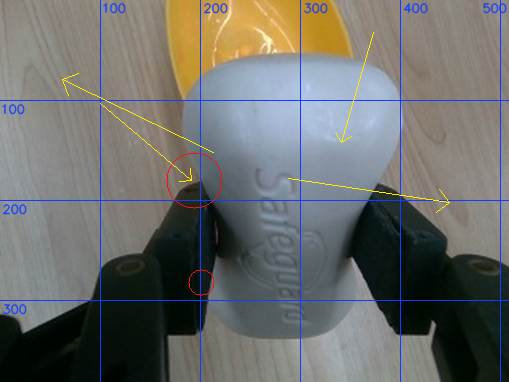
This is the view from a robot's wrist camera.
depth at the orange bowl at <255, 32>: 19.2 centimeters.
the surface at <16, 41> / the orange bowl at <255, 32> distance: 13.4 centimeters.
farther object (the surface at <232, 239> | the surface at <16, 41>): The surface at <16, 41>.
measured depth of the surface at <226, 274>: 9.3 centimeters.
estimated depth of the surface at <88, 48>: 19.6 centimeters.
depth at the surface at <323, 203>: 7.8 centimeters.
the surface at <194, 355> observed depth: 18.9 centimeters.
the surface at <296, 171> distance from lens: 7.3 centimeters.
